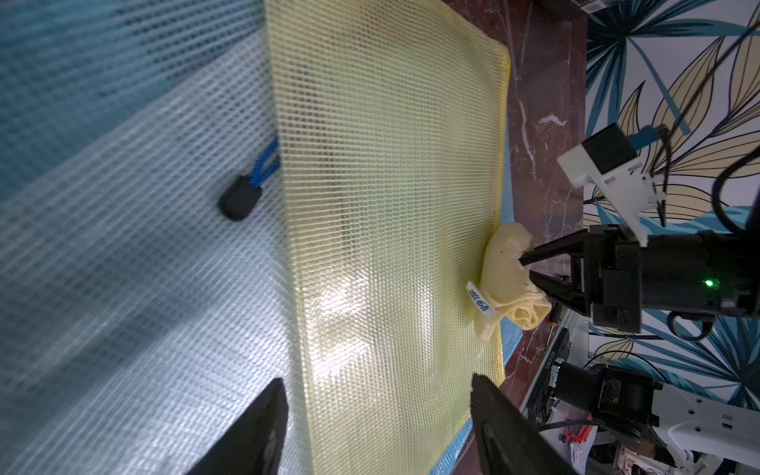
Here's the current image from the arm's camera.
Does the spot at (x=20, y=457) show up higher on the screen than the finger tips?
No.
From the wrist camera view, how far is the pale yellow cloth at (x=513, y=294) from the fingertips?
17.2 cm.
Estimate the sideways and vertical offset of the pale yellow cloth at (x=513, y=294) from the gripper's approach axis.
Right: 11.3 cm and down: 5.4 cm.
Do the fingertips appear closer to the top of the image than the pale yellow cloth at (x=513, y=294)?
No.
